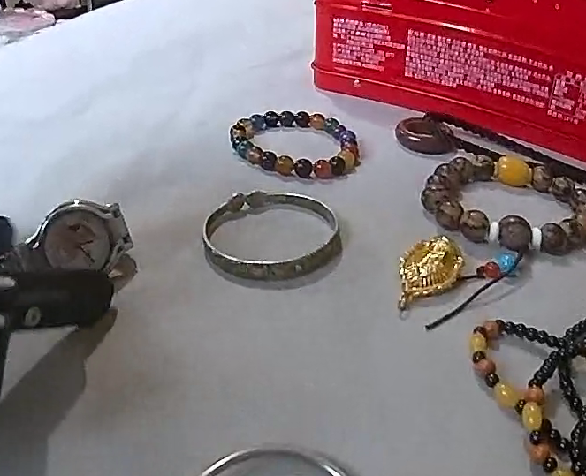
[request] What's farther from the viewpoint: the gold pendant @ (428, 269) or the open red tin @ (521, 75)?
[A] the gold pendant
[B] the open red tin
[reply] [B]
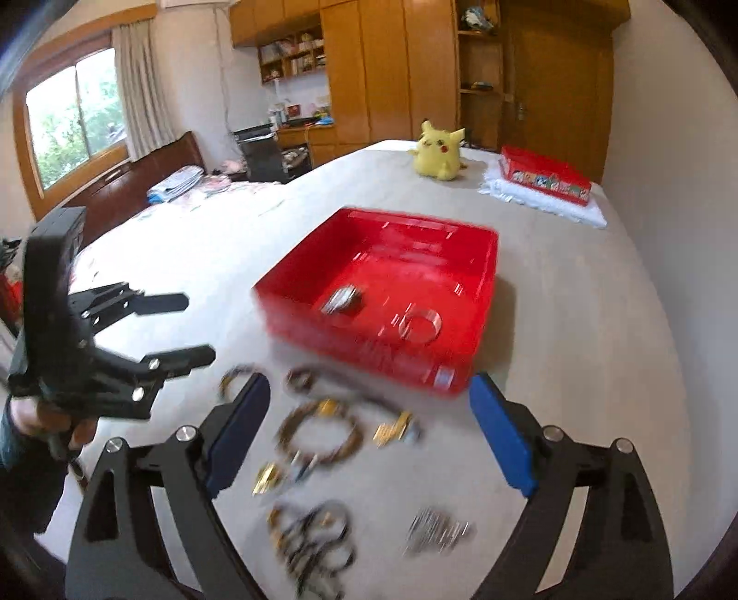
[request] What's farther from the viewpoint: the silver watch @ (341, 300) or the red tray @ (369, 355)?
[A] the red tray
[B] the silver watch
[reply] [B]
